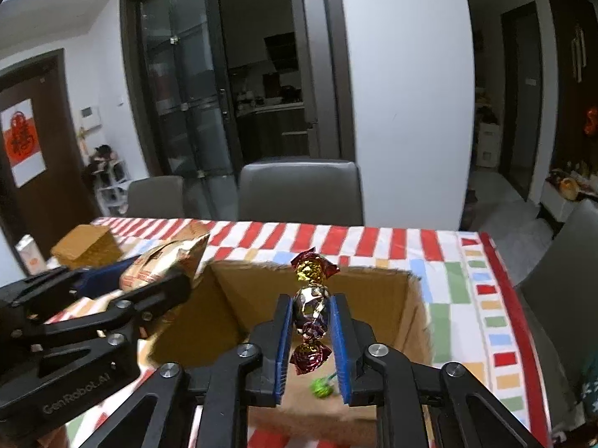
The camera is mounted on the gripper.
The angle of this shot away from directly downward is 59 deg.
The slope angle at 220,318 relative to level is 90 deg.
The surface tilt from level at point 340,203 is 63 deg.
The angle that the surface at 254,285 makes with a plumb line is 0 deg.
